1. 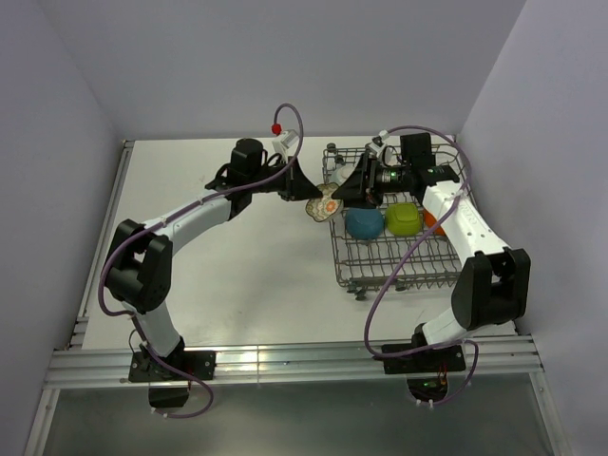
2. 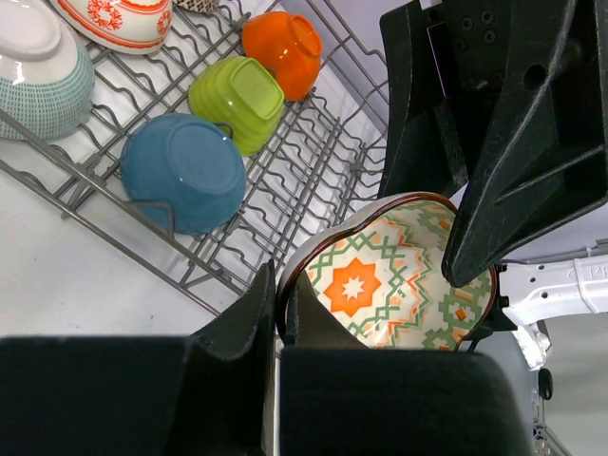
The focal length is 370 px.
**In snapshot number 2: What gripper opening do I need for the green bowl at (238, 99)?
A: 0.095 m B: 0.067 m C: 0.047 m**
A: 0.095 m

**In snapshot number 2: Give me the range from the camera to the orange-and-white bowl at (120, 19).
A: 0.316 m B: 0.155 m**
A: 0.316 m

